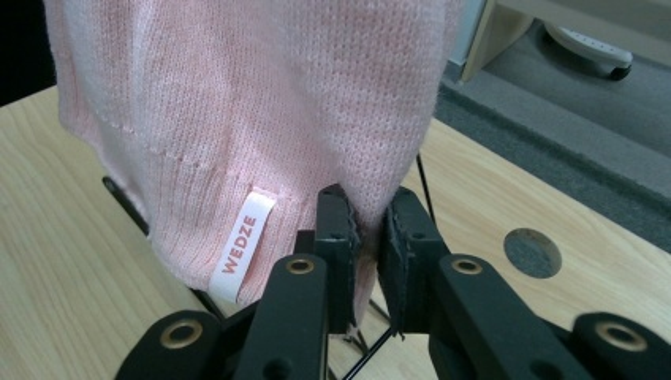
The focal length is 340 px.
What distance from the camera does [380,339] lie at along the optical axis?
260 millimetres

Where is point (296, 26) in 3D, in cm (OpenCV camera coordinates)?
(-0.9, -4.0, 8.3)

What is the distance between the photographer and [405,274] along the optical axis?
80mm

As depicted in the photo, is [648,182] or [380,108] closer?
[380,108]

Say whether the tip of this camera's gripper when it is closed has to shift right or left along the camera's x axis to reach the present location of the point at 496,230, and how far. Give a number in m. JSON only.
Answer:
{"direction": "right", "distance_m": 0.142}

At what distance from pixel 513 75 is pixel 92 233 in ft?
5.147

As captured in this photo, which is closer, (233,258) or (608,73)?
(233,258)

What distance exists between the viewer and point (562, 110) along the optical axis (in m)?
1.296

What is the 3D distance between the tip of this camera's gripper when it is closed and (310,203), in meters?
0.022

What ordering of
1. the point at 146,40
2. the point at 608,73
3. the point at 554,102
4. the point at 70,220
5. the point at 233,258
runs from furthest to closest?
the point at 608,73, the point at 554,102, the point at 70,220, the point at 233,258, the point at 146,40

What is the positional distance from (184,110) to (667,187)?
4.791 feet

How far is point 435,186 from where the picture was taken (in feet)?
1.145

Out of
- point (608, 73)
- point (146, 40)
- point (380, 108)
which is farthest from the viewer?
point (608, 73)

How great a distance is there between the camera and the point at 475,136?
121.2 cm

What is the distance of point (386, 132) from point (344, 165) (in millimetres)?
15

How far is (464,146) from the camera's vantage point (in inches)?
15.07

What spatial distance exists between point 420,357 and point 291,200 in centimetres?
19.1

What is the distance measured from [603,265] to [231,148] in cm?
33.3

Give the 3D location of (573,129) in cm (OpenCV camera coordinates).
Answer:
(86.8, -22.3, 123.3)

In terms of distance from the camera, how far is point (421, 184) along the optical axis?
1.145ft

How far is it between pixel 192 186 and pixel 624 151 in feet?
4.874

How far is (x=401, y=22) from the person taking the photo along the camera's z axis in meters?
0.076

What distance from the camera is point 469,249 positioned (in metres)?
0.307

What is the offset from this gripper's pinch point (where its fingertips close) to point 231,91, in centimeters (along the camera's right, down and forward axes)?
(-4.4, -4.2, 0.5)

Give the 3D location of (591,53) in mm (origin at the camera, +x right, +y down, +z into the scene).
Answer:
(1045, -560, 1385)

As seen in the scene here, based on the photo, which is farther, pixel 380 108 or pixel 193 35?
pixel 193 35

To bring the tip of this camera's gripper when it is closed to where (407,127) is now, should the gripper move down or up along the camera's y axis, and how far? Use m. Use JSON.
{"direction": "up", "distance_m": 0.024}
